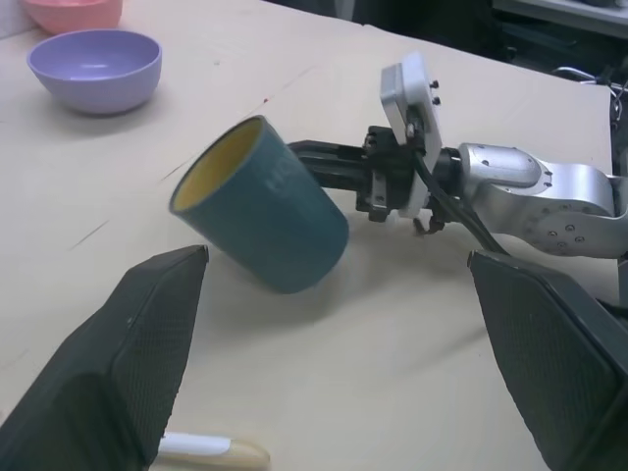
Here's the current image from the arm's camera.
Prompt: Say the depth of the surface at [538, 184]. [inches] Digits only.
Response: 10.5

Prompt: depth of the surface at [497, 148]
[inches] Digits only.
Response: 11.2

Prompt: If you measured from the camera, would the surface at [611, 96] or the surface at [281, 217] be closer?
Response: surface at [281, 217]

Prompt: What depth would a depth sensor at the camera report for the surface at [438, 366], in inches? Digits only.
Response: 10.2

Prompt: Depth reading at the surface at [315, 345], in inches? Digits only.
Response: 10.3

Prompt: What's the z-distance of the surface at [410, 164] from the camera, in inches? Digits only.
Response: 10.5

